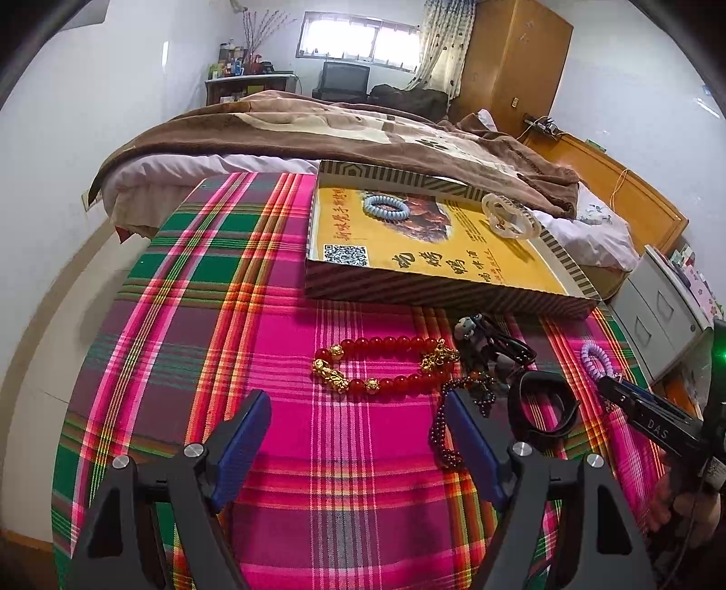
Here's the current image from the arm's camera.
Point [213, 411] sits 134mm from the camera.
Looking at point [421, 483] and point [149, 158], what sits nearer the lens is point [421, 483].
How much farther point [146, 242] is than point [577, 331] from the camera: 721mm.
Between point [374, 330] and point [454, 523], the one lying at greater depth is point [374, 330].
